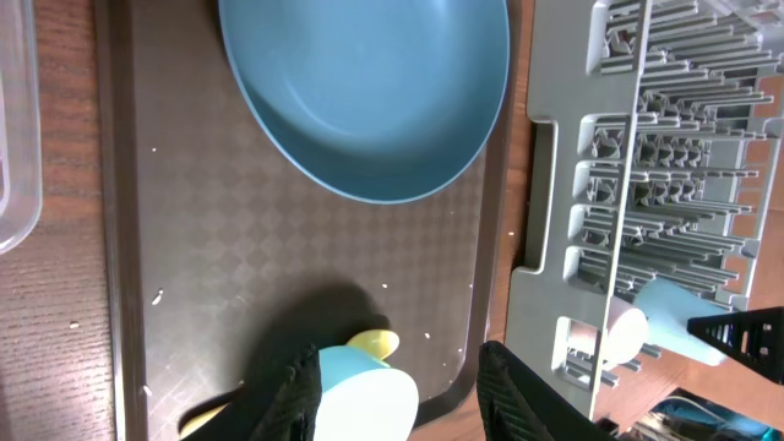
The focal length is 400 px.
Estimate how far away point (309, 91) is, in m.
0.259
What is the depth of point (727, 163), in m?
0.640
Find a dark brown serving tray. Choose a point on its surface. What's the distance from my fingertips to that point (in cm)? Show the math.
Where the fingertips would meet: pixel (390, 362), depth: about 9.5 cm
Dark brown serving tray: pixel (287, 265), depth: about 27.1 cm
Ahead = object depth - fingertip depth = 27.1 - 9.5 = 17.6 cm
Right of the fingertips: about -7.2 cm
Down from the fingertips: about -0.4 cm
Straight-line distance = sqrt(ahead^2 + right^2 + down^2) = sqrt(17.6^2 + (-7.2)^2 + (-0.4)^2) = 19.0 cm
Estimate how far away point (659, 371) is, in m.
0.755
